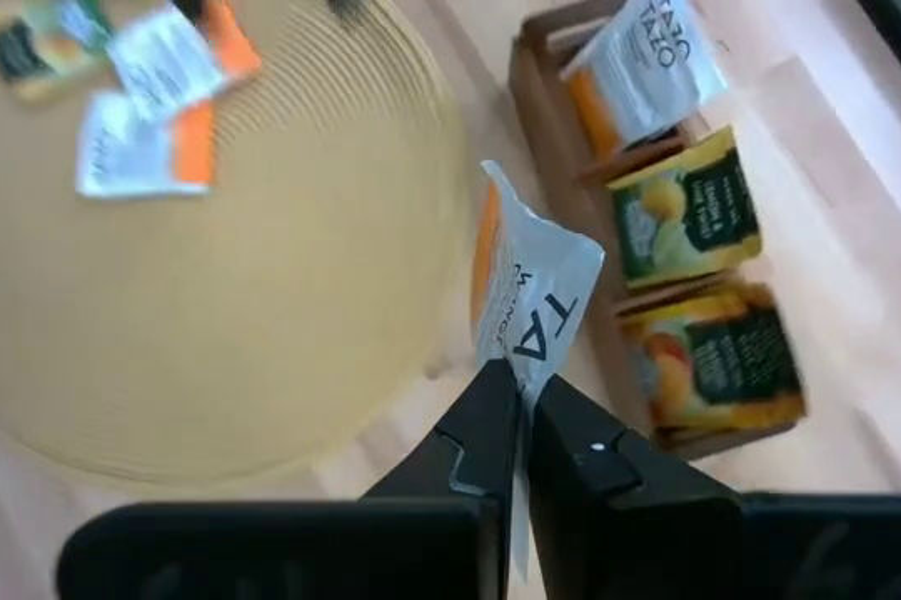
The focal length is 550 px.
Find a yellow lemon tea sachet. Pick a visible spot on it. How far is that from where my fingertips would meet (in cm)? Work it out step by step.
Where the fingertips would meet: pixel (524, 388), depth ≈ 10.9 cm
Yellow lemon tea sachet: pixel (684, 214), depth ≈ 28.5 cm
Forward = object depth - fingertip depth = 28.5 - 10.9 = 17.6 cm
Right of the fingertips ≈ 10.1 cm
Down from the fingertips ≈ -6.2 cm
Distance = √(forward² + right² + down²) = √(17.6² + 10.1² + (-6.2)²) = 21.2 cm
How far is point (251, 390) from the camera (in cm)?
33.0
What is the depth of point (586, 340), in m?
0.329
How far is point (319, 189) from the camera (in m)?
0.339
